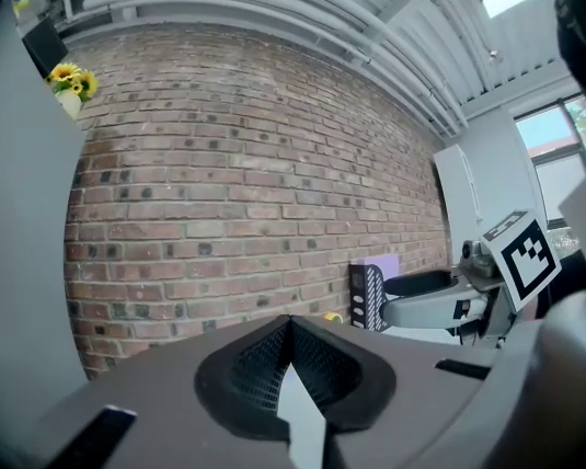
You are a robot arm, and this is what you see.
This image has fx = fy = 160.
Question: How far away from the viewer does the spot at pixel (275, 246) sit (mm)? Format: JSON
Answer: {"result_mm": 553}

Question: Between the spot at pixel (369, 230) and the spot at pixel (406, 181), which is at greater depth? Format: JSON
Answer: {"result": "spot at pixel (406, 181)"}

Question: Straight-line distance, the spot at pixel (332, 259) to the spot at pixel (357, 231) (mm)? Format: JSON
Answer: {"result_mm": 191}

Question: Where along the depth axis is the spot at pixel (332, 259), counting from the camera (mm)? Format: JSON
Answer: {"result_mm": 644}

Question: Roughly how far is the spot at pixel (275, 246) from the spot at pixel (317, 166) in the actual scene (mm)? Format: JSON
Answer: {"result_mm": 385}

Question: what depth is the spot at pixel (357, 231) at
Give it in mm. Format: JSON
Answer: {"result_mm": 721}

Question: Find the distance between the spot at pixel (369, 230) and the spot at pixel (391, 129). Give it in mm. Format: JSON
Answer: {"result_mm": 926}

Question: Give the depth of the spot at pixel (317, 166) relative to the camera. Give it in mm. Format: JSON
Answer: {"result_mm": 669}

